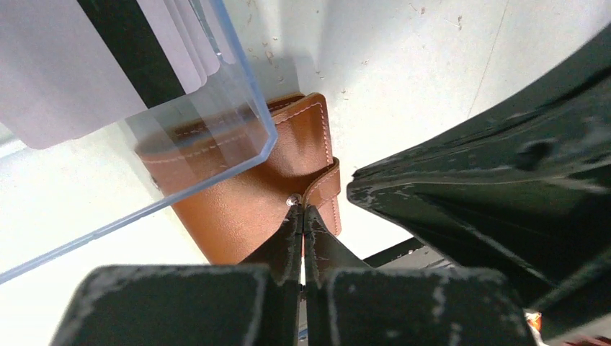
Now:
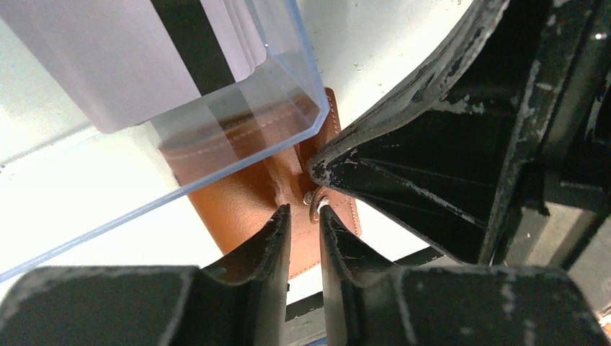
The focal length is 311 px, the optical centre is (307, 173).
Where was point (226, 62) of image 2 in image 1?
[173, 72]
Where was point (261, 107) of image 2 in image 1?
[218, 115]
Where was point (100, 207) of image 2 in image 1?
[40, 221]
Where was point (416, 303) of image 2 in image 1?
on the gripper
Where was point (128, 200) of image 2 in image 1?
[73, 212]
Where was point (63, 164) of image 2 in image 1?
out of view
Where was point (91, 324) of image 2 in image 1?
on the gripper
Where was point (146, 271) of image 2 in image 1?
on the gripper
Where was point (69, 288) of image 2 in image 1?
on the gripper
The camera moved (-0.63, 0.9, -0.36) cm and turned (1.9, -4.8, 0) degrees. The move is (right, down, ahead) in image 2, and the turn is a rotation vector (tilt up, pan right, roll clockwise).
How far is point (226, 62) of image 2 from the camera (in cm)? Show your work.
Match in image 1: (173, 72)
Lens distortion: small
Without the rotation = (173, 72) rotated by (-1.9, 4.8, 0) degrees = (204, 86)
Disparity in y = 86 − 62 = 24 px
Pixels from centre = 86 − 173 = -87 px
Depth = (focal length × move down − pixels from centre × move ahead) ÷ disparity = (311 × 0.9 − (-87) × (-0.36)) ÷ 24 = (279.9 − 31.32) ÷ 24 = 248.58 ÷ 24 = 10.4 cm
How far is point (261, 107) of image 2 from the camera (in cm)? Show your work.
Match in image 1: (218, 115)
Lens distortion: small
Without the rotation = (218, 115) rotated by (-1.9, 4.8, 0) degrees = (246, 127)
Disparity in y = 127 − 107 = 20 px
Pixels from centre = 127 − 173 = -46 px
Depth = (focal length × move down − pixels from centre × move ahead) ÷ disparity = (311 × 0.9 − (-46) × (-0.36)) ÷ 20 = (279.9 − 16.56) ÷ 20 = 263.34 ÷ 20 = 13.2 cm
